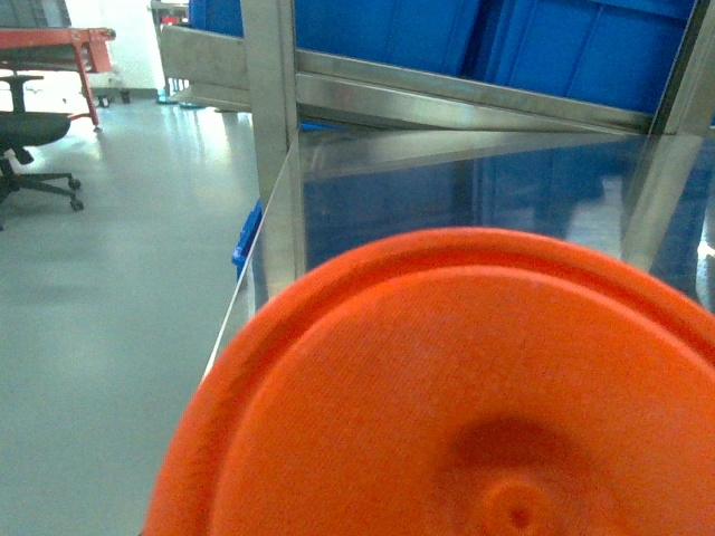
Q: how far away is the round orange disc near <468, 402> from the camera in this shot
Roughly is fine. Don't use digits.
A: Sixty-six millimetres.
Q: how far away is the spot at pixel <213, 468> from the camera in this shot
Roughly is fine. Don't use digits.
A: Sixty-four millimetres.
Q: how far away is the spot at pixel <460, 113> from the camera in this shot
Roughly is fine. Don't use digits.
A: Six hundred seventy-eight millimetres.
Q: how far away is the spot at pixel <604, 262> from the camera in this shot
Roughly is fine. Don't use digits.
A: Seventy-three millimetres.
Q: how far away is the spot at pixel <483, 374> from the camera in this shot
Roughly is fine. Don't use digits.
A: Sixty-seven millimetres.
